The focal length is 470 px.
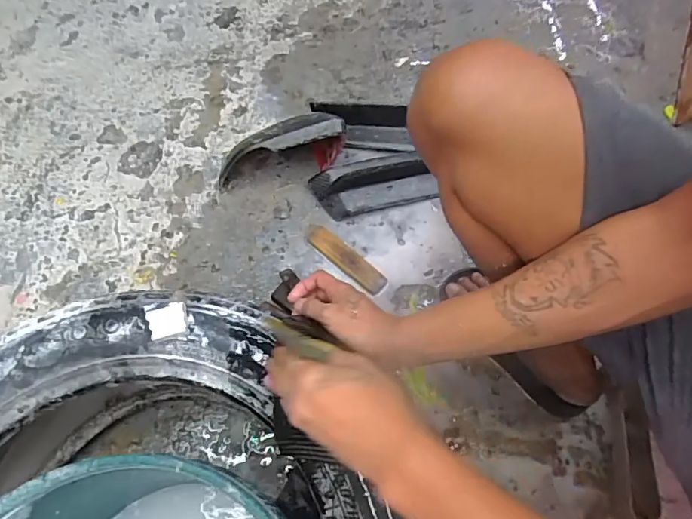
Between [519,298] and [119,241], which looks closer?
[519,298]

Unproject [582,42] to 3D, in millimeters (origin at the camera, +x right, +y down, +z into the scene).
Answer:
(504, -462, 991)

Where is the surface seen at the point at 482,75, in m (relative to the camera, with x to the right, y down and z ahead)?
(0.105, -0.141, 0.359)

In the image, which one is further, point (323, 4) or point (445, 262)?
point (323, 4)

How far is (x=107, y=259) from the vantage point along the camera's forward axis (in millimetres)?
803

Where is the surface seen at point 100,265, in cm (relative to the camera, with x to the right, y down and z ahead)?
(-42.1, 1.0, 79.8)

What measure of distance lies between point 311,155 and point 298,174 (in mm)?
53

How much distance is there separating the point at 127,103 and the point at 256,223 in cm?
41.5

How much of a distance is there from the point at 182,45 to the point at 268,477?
918 millimetres

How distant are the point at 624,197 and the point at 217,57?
35.58 inches

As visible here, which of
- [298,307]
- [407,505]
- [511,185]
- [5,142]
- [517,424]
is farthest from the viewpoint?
[5,142]

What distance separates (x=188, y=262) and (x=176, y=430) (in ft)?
0.892

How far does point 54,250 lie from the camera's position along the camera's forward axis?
2.680 feet

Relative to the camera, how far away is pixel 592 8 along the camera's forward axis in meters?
1.036

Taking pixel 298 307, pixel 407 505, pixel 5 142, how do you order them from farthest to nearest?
pixel 5 142 > pixel 298 307 > pixel 407 505

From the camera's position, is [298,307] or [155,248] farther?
[155,248]

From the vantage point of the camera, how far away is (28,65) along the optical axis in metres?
1.040

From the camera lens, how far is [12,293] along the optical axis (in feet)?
2.574

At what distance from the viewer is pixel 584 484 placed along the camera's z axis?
631mm

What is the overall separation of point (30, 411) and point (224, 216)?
1.425 feet

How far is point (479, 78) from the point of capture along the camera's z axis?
0.357 m

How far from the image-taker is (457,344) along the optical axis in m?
0.415

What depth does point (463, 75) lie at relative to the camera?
358mm
